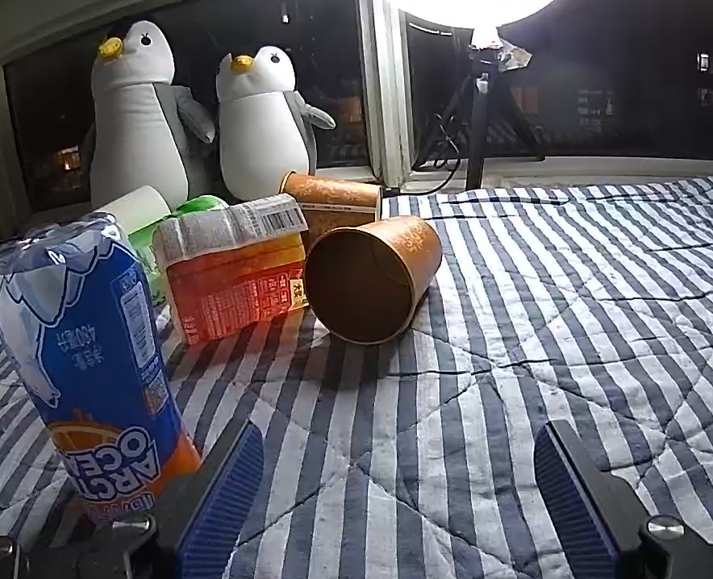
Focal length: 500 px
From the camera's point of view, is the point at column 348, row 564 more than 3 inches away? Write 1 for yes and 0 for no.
1
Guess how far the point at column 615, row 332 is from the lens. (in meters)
0.280
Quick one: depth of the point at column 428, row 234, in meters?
0.339
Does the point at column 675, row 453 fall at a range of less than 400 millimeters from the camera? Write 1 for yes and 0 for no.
1
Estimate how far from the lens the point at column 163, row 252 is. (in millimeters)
289
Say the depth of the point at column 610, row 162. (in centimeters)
64.8
